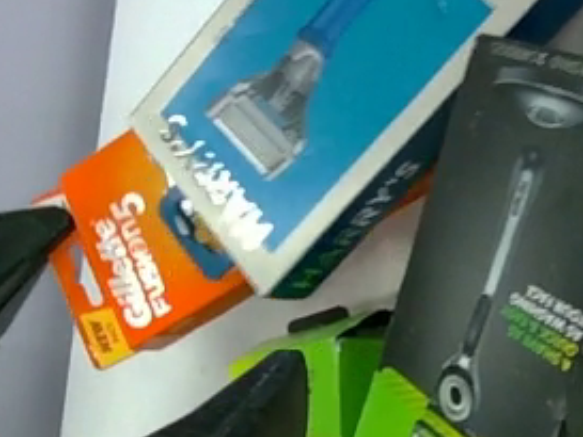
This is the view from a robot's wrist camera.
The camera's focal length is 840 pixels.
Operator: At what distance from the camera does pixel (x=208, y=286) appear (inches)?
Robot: Roughly 15.8 in.
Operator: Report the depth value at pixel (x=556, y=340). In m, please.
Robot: Roughly 0.252 m.
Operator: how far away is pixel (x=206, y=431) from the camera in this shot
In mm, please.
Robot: Roughly 104 mm.
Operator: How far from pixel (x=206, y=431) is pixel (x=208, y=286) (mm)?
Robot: Roughly 298 mm.
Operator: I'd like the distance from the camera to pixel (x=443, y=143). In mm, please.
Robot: Roughly 312 mm.
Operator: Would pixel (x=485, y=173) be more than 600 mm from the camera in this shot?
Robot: Nope.
